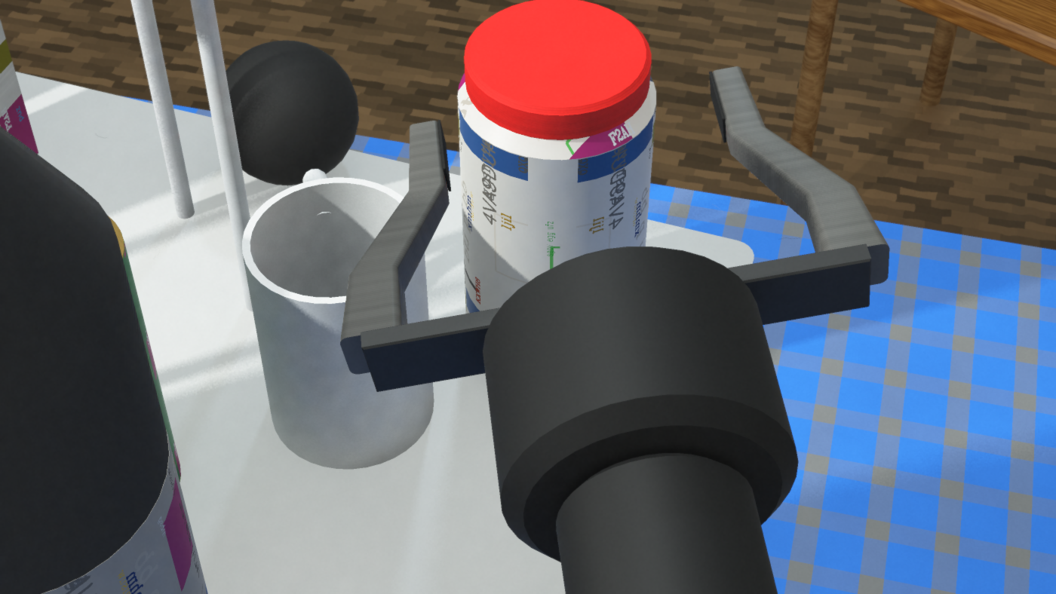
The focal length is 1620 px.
[request] Let me know the depth of point column 844, row 284.
[reply] 411 mm
[request] What's the range from the camera to the ball at column 290, row 111?
[reply] 716 mm
[request] Of the mug at column 307, row 330 and point column 321, row 105, which is a longer way from the camera?
[reply] point column 321, row 105
[request] Which object has the greater depth, the jar at column 551, row 142 or point column 57, row 417?
[reply] the jar at column 551, row 142
[request] Please tell me whether point column 650, row 131 or point column 808, row 240 is farther from the camera.
[reply] point column 808, row 240
[request] Say the depth of point column 257, row 238.
[reply] 611 mm
